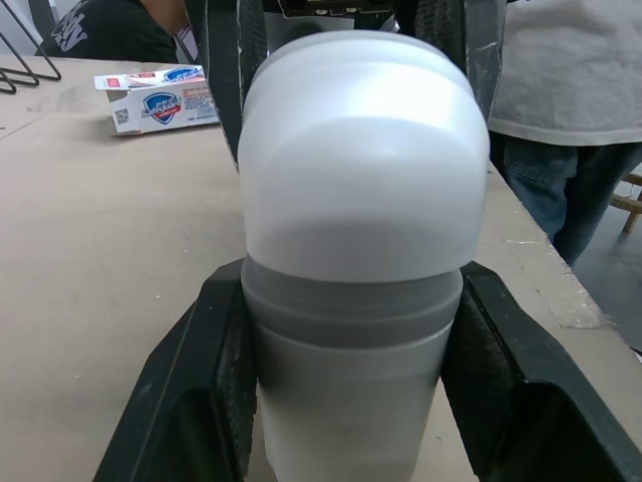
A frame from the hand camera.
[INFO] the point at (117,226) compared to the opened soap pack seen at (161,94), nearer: point at (117,226)
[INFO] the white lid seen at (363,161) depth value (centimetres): 5.4
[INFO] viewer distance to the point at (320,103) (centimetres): 5.7
